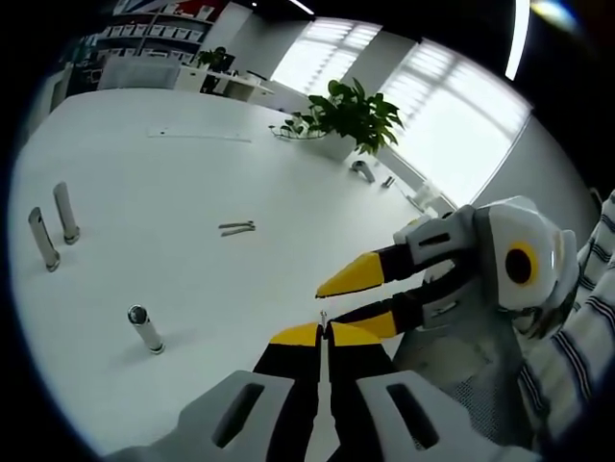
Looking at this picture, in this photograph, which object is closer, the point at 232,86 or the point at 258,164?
the point at 258,164

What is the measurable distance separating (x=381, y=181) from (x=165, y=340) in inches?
43.76

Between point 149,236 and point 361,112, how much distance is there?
79.0 cm

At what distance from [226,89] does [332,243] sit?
3.92m

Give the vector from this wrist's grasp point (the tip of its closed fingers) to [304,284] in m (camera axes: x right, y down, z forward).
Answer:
(-0.024, 0.003, 0.137)

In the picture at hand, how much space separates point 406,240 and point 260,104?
10.947 feet

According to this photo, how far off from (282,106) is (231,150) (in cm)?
326.1

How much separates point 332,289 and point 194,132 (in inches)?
19.41

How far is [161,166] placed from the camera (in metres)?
0.25

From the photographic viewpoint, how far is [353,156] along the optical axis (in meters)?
1.15

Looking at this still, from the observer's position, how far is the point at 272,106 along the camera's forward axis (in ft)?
9.99

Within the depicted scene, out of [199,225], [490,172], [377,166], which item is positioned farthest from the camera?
[490,172]

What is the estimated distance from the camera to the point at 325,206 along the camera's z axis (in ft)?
1.46

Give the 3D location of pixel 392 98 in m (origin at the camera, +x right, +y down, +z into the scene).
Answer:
(0.898, -1.709, 2.019)

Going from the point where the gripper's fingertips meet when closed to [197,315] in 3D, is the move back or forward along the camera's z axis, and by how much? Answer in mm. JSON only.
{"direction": "forward", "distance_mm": 34}

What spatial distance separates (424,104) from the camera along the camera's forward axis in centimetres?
182.9

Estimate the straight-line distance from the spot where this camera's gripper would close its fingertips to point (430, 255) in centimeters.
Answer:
8.4

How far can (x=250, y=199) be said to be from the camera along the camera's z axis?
317mm

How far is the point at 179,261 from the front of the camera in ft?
0.57

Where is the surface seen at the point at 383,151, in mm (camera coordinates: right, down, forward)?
(754, -999, 2210)

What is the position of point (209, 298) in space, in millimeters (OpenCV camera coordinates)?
(-107, 61, 169)

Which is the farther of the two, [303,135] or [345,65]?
[345,65]

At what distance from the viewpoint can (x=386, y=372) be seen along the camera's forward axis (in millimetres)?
62

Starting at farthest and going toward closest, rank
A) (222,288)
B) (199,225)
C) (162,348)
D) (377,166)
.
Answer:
1. (377,166)
2. (199,225)
3. (222,288)
4. (162,348)

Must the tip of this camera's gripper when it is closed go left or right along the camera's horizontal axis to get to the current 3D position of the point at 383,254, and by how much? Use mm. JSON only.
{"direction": "right", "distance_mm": 37}

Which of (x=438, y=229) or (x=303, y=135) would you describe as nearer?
(x=438, y=229)

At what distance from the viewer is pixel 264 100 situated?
255.9cm
